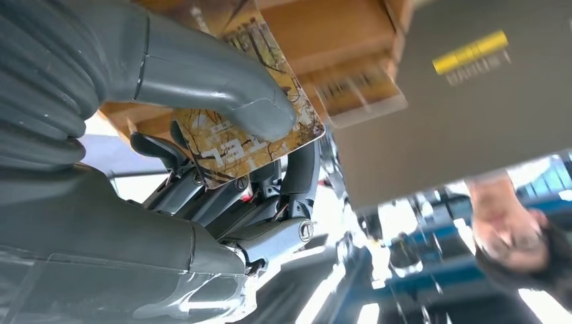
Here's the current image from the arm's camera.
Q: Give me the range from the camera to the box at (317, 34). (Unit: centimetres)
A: 23.0 centimeters
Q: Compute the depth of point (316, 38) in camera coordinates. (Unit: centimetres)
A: 23.0 centimeters
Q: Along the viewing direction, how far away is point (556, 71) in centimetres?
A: 28.1 centimeters
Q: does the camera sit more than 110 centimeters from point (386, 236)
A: yes
